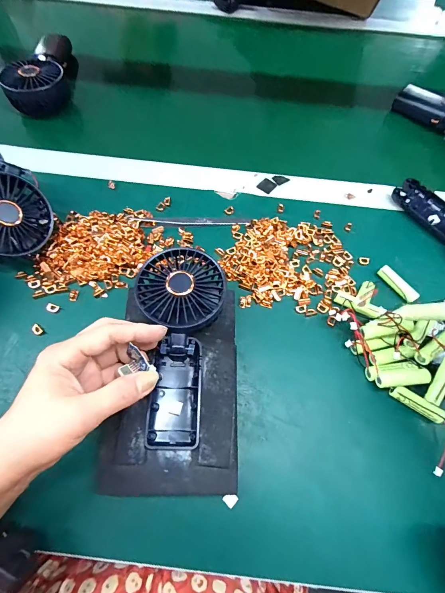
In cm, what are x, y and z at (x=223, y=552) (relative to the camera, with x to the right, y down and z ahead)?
(0.1, 21.6, 26.7)

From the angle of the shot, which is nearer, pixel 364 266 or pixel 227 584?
pixel 227 584

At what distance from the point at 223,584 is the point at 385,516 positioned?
0.519 ft

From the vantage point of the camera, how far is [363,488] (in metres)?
0.28

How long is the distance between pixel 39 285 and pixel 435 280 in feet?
1.50

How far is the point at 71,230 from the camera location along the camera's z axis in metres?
0.38

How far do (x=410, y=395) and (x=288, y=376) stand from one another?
119 millimetres

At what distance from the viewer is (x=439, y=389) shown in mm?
309

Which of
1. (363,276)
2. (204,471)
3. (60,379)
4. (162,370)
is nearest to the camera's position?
(60,379)

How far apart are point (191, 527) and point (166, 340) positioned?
0.16 metres

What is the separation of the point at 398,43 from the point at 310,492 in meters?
0.89

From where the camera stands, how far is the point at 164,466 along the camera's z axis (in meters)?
0.27

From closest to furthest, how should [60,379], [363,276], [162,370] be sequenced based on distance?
[60,379] → [162,370] → [363,276]

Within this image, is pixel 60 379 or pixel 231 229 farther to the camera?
pixel 231 229

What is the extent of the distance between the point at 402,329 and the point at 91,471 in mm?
316

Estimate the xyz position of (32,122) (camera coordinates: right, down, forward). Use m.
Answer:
(-0.303, -0.279, 0.506)

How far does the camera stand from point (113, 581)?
0.908ft

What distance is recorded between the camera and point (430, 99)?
0.50 metres

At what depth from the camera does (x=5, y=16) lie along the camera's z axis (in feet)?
2.56

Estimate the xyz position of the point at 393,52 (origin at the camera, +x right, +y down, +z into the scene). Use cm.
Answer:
(38.5, -54.9, 71.3)

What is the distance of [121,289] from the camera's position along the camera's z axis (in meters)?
0.36

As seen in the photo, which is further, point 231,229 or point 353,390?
point 231,229

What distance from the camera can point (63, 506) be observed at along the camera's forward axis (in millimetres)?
267
